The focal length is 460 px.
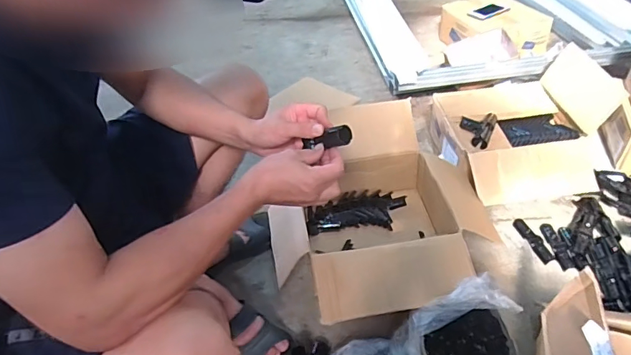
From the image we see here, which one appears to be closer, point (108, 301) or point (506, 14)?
point (108, 301)

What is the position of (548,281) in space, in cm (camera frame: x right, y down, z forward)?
(49.5, 21.9, 97.0)

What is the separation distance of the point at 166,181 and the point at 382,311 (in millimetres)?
460

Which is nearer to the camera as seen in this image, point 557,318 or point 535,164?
point 557,318

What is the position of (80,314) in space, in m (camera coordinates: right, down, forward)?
(-0.244, 0.141, 0.482)

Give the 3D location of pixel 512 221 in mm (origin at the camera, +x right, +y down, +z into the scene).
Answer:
(475, 105, 1101)

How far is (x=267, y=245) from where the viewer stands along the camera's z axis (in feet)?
3.557

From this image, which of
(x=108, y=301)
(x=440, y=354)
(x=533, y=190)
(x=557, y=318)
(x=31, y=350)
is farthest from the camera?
(x=533, y=190)

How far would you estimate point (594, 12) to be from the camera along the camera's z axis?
1555 millimetres

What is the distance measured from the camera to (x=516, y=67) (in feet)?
4.597

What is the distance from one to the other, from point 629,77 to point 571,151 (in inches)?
12.24

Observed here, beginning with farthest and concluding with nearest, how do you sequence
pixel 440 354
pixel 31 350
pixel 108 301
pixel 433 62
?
pixel 433 62 → pixel 440 354 → pixel 31 350 → pixel 108 301

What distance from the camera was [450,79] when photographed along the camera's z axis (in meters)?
1.352

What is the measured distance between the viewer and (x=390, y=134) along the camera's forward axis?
1135mm

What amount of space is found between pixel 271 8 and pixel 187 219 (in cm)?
162.9

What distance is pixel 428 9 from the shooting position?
6.759 ft

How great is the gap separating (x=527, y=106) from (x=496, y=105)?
0.294ft

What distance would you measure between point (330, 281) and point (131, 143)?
1.471ft

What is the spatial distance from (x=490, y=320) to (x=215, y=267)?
0.588 meters

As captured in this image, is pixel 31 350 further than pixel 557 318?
No

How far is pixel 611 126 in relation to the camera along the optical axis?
1.239 metres

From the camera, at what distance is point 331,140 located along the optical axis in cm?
70.3

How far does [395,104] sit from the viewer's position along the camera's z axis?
1.129 meters
